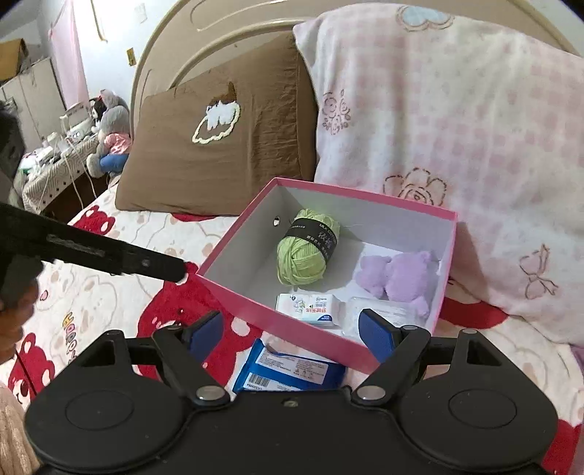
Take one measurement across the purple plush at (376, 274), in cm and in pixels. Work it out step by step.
Real size ≈ 3.9 cm
Edges: (360, 270), (387, 278)
Size in pixels = √((387 - 360)² + (278 - 270)²) = 28 px
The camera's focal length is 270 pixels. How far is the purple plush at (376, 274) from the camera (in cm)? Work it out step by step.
Distance from the camera = focal length × real size / size in pixels = 270 × 3.9 / 28 = 37.6 cm
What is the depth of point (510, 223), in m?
0.258
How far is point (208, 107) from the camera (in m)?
0.497
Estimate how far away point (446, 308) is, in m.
0.328
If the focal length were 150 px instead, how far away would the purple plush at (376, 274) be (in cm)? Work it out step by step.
Distance from the camera = focal length × real size / size in pixels = 150 × 3.9 / 28 = 20.9 cm
